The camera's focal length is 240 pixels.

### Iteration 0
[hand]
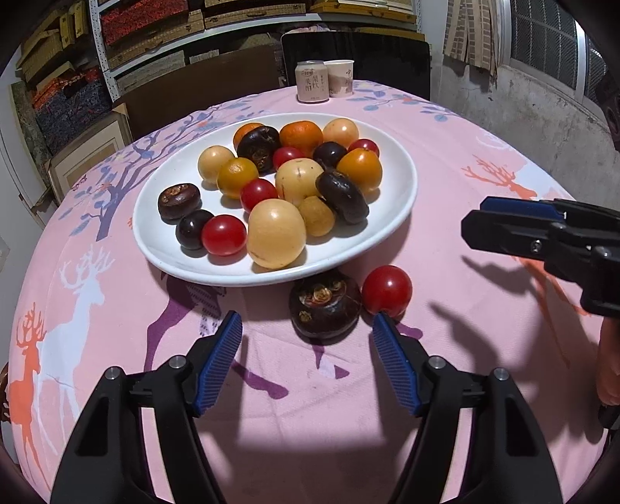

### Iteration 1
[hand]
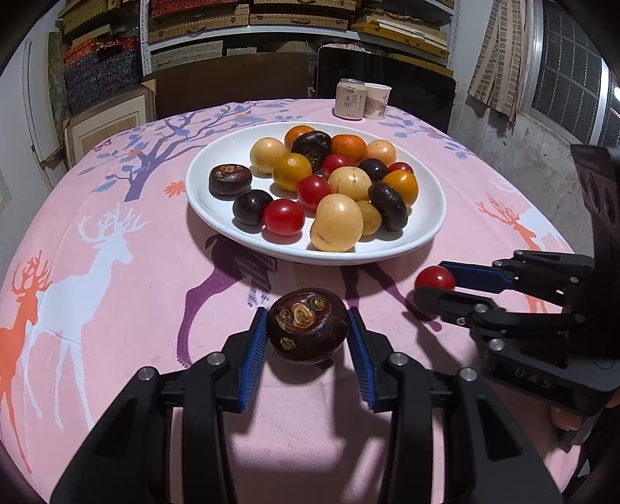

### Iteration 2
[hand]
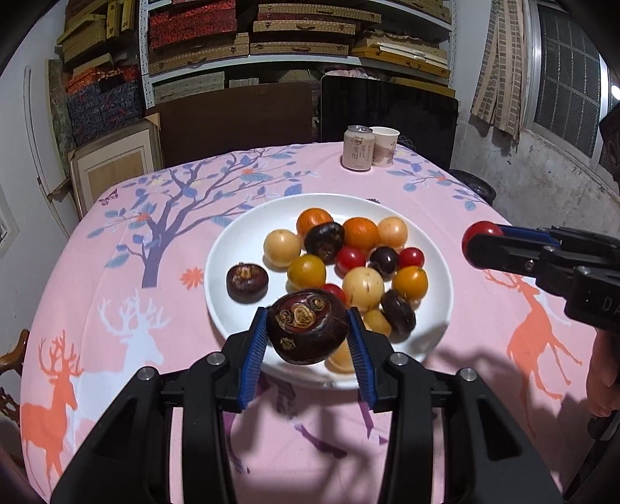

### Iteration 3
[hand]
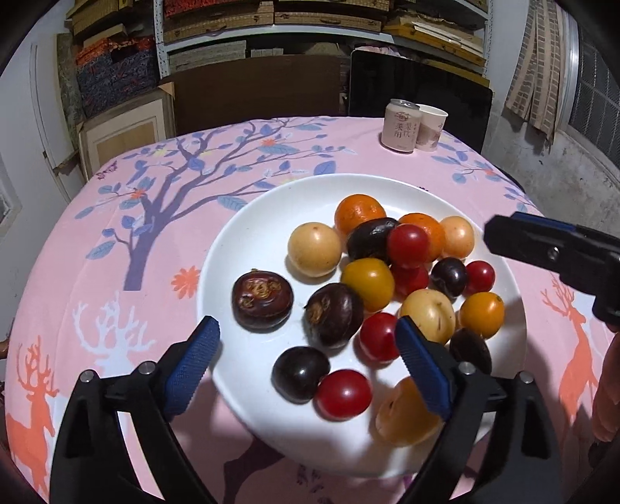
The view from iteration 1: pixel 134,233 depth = 18.4 centimeters
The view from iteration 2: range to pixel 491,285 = 24.8 centimeters
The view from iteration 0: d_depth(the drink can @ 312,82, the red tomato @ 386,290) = 25.4 centimeters
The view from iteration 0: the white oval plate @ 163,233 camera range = 17.4 centimeters
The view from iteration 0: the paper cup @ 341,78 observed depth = 39.0 centimeters
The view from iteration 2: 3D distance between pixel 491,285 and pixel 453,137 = 157.8 centimeters
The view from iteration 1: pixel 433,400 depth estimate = 6.2 centimeters
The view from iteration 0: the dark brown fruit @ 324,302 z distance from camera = 12.2 centimeters
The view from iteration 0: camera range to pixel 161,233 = 17.3 centimeters
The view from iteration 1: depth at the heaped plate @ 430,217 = 18.8 centimeters
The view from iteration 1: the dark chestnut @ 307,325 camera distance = 10.4 centimeters
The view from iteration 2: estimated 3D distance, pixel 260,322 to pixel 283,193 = 32.5 centimeters
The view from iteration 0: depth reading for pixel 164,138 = 38.8 centimeters
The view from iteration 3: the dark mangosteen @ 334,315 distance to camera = 12.1 centimeters
